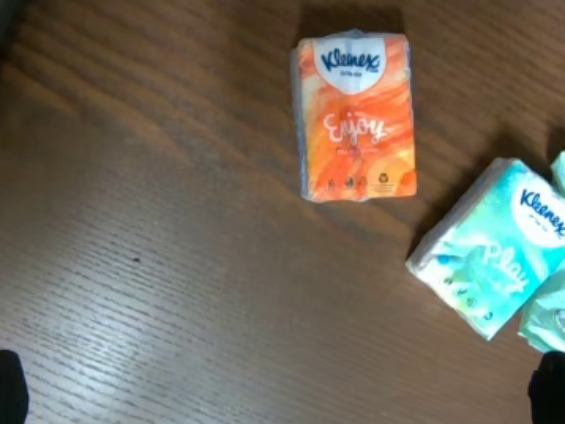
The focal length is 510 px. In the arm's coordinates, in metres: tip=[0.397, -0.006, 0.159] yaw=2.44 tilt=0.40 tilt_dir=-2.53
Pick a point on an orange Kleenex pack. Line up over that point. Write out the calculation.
Orange Kleenex pack: at (352, 65)
Spot straight below the gripper: (236, 245)
Offset right in the image ≈ 0.050 m
Offset up in the image ≈ 0.087 m
Image right, in the arm's axes = (cos(yaw), sin(yaw)) = (cos(2.44), sin(2.44)) = (-0.764, 0.645)
Image up, in the arm's axes = (-sin(yaw), cos(yaw)) = (-0.645, -0.764)
Move = offset right × image right + offset up × image up = 0.050 × (-0.764, 0.645) + 0.087 × (-0.645, -0.764) = (-0.094, -0.034) m
Goal = tip + move = (0.397, -0.006) + (-0.094, -0.034) = (0.303, -0.040) m
Distance to move = √((-0.094)² + (-0.034)²) = 0.100 m
Lined up before the move (within 0.02 m)? 0.100 ≥ 0.02, so no
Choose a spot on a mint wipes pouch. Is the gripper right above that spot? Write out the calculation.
Mint wipes pouch: at (510, 230)
Spot straight below the gripper: (236, 245)
Offset right in the image ≈ 0.126 m
Offset up in the image ≈ 0.012 m
Image right, in the arm's axes = (cos(yaw), sin(yaw)) = (cos(2.44), sin(2.44)) = (-0.764, 0.645)
Image up, in the arm's axes = (-sin(yaw), cos(yaw)) = (-0.645, -0.764)
Move = offset right × image right + offset up × image up = 0.126 × (-0.764, 0.645) + 0.012 × (-0.645, -0.764) = (-0.104, 0.072) m
Goal = tip + move = (0.397, -0.006) + (-0.104, 0.072) = (0.293, 0.066) m
Distance to move = √((-0.104)² + 0.072²) = 0.126 m
Lined up (within 0.02 m)? 0.126 ≥ 0.02, so no
